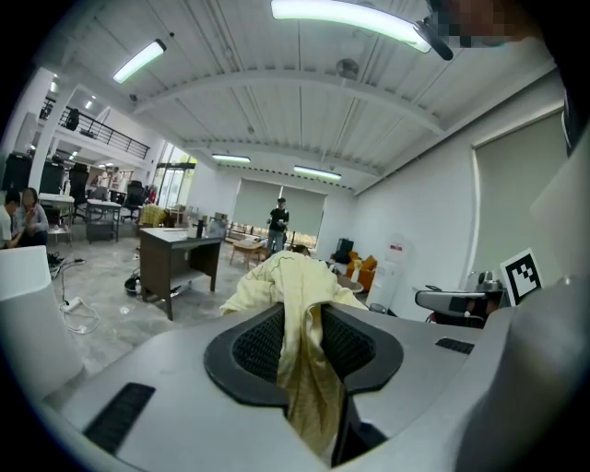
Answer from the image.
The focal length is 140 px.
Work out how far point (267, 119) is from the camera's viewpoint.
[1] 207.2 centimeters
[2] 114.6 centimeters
1
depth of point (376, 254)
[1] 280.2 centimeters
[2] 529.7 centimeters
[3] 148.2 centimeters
1
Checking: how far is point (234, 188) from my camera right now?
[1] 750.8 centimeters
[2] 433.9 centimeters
2
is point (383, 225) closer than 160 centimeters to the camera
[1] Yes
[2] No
2
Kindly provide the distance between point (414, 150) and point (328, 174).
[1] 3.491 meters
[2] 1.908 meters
2
